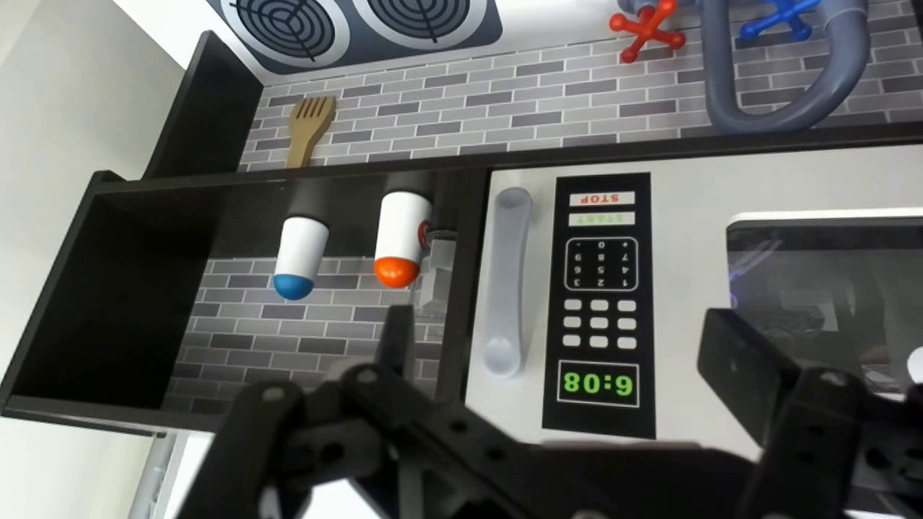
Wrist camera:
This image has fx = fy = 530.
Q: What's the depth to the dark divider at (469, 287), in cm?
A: Approximately 27.4 centimetres
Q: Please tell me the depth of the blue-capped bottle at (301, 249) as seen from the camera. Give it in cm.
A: Approximately 38.2 centimetres
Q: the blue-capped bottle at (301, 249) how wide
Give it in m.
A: Approximately 0.030 metres
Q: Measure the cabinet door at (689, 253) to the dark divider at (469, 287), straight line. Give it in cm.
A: Approximately 10.8 centimetres
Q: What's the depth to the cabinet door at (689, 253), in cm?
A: Approximately 25.0 centimetres
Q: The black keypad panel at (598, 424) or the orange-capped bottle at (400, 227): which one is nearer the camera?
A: The black keypad panel
